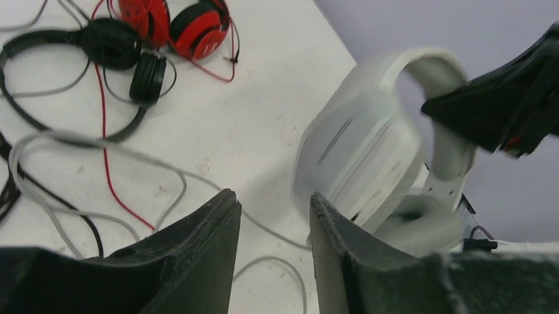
Question: To slide the black headphones near (109, 41) away from the red headphones near (195, 32), which way should I push it, right or left, from the camera's view?
(A) right
(B) left
Answer: (B) left

Question: Which way, left or right, would the red headphones near (195, 32) travel in the picture if someone kicked it straight away from the black headphones near (109, 41)?
(A) left
(B) right
Answer: (B) right

